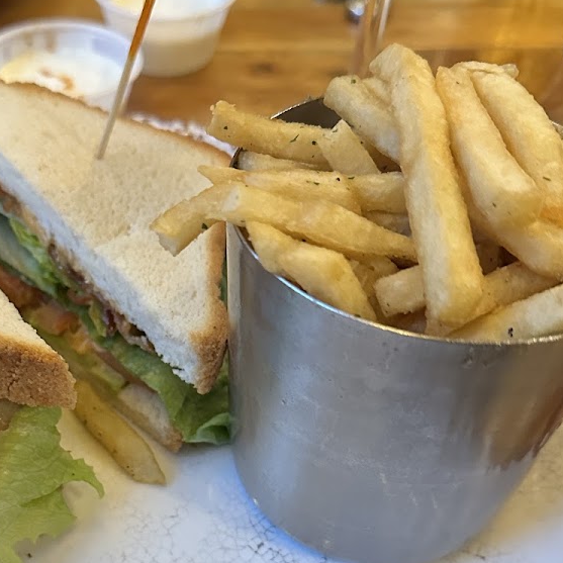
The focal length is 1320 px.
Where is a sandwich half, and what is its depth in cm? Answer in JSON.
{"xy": [84, 242], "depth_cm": 42.1}
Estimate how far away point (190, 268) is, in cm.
41.1
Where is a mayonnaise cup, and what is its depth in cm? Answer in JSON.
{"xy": [60, 58], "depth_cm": 52.3}
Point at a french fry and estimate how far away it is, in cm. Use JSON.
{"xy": [432, 187], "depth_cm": 30.5}
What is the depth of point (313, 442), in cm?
34.5
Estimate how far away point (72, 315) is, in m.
0.444
